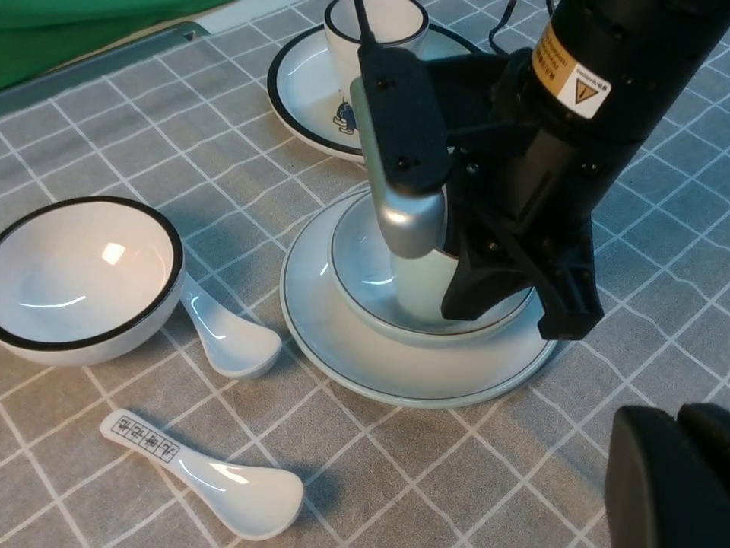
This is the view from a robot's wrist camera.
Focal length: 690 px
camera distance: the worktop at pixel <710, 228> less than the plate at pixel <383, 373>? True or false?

false

